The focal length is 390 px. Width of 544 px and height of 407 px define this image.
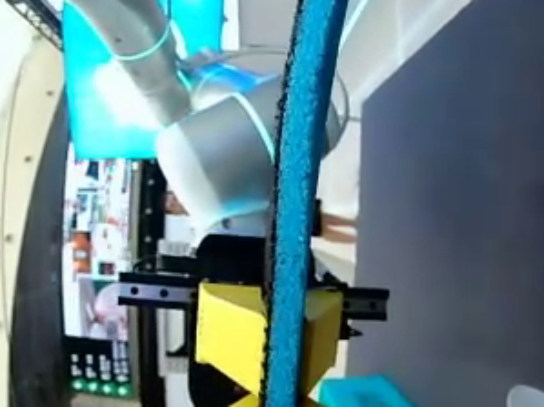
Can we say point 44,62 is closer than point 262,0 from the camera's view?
No

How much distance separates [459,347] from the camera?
457 mm

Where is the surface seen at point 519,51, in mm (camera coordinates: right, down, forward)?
(288, -189, 362)

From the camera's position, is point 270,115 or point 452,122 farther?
point 452,122

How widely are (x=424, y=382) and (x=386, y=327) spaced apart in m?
0.202

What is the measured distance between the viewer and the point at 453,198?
20.59 inches

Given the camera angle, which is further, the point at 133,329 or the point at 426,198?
the point at 133,329

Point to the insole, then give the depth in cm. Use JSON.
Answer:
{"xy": [301, 129], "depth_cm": 6.2}

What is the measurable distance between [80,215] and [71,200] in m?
0.319

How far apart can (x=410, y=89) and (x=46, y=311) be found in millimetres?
6975

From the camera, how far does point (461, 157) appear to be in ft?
1.658

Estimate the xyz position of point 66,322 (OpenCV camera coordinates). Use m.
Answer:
(-3.911, 2.150, 6.284)

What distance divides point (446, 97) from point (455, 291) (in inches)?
11.83

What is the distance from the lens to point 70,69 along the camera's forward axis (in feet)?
4.450

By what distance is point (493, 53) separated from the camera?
1.361ft

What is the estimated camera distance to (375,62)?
3.232 meters

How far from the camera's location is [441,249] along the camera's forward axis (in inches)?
21.61

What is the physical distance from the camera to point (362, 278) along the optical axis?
92.0 cm
